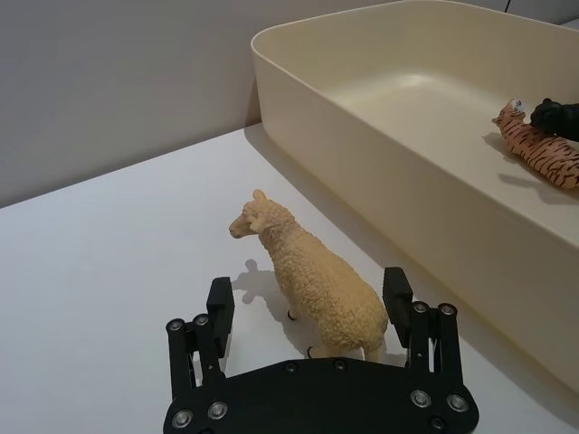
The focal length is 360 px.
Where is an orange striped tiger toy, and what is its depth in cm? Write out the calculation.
Location: (547, 153)
Edge pixels: (527, 162), (550, 134)
Size in the image = sqrt((550 - 527)^2 + (162 - 134)^2) = 36 px
Actual size ≈ 2.9 cm
Depth = focal length * actual size / size in the image = 360 * 2.9 / 36 = 29.0 cm
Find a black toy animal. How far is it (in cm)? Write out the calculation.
Location: (554, 117)
Edge pixels: (553, 133), (559, 103)
Size in the image = sqrt((559 - 553)^2 + (133 - 103)^2) = 31 px
Actual size ≈ 2.3 cm
Depth = focal length * actual size / size in the image = 360 * 2.3 / 31 = 26.7 cm
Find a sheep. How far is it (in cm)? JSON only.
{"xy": [322, 288], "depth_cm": 15.8}
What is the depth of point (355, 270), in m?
0.23
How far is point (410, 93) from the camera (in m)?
0.38
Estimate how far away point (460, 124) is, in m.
0.35
